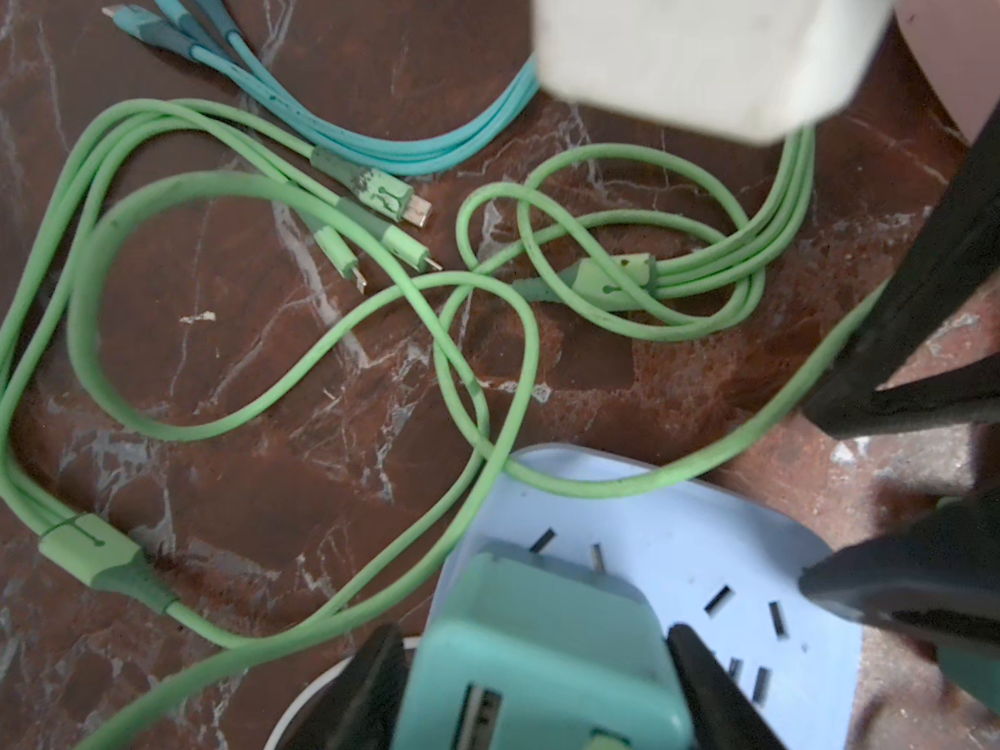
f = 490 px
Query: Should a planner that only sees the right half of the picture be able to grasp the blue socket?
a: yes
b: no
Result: a
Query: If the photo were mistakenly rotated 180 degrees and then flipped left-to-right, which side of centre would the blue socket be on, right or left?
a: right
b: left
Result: a
